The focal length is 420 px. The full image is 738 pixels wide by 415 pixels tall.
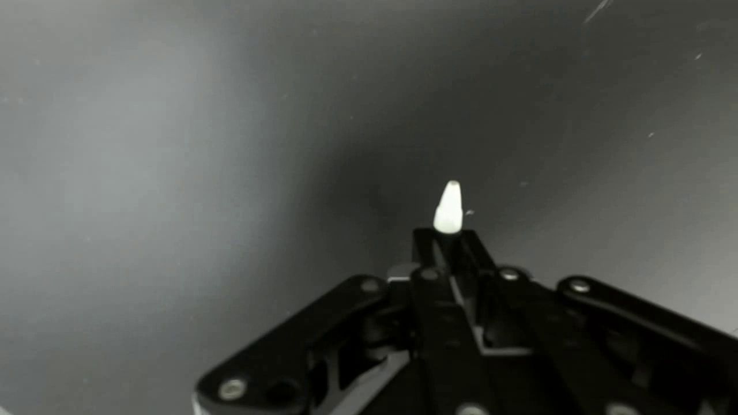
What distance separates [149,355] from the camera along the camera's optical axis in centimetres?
18.9

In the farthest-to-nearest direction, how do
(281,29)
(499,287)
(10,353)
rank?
(10,353) > (281,29) > (499,287)

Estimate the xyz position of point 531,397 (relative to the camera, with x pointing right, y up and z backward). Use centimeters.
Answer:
(3.2, -3.7, -8.4)

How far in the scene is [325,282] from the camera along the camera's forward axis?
7.69 inches

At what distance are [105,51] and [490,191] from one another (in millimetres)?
161

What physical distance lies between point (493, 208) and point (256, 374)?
0.476ft

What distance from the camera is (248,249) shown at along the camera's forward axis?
0.593ft

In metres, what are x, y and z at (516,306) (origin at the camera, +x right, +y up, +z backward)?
(0.036, -0.024, -0.106)

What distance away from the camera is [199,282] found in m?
0.182

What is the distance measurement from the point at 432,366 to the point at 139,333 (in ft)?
0.504

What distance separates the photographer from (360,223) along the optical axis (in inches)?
7.41

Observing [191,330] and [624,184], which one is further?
[624,184]

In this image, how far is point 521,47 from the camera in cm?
17.5

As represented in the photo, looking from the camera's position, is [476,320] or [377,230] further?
[377,230]

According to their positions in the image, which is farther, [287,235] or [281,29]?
[287,235]

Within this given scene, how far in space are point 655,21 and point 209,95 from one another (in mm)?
189

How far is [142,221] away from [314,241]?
0.069 metres

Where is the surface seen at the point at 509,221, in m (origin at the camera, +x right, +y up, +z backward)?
(0.068, -0.006, -0.206)

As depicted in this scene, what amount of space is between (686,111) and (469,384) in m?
0.204

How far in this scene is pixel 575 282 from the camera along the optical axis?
0.122 m

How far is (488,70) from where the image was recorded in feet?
0.575

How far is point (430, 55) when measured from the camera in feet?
0.551

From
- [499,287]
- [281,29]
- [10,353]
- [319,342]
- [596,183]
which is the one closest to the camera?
[319,342]
